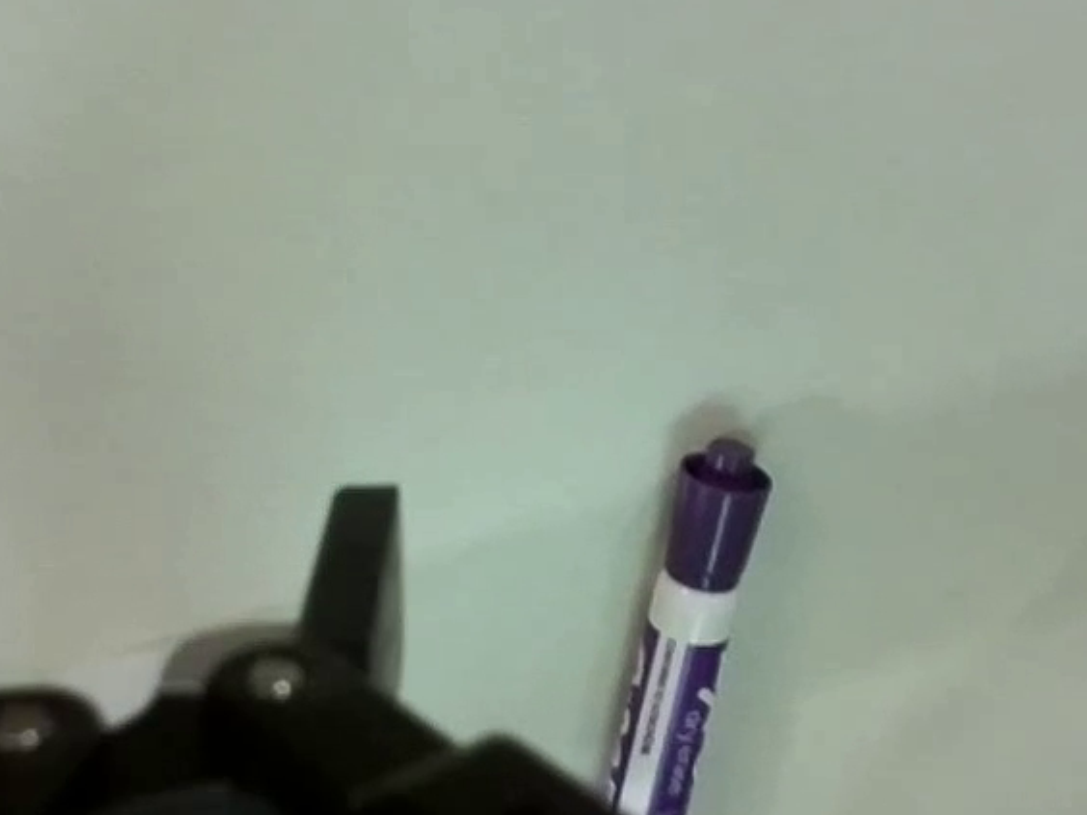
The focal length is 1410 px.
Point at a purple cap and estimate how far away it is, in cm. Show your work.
Position in the image: (719, 488)
Edge pixels: (689, 586), (737, 439)
Size in pixels = √((737 - 689)² + (586 - 439)²) = 155 px
Physical size ≈ 3.0 cm
Depth = focal length · physical size / size in pixels = 1410 · 3.0 / 155 = 27.3 cm
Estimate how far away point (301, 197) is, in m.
0.265
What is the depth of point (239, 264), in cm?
26.9
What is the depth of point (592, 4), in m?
0.255
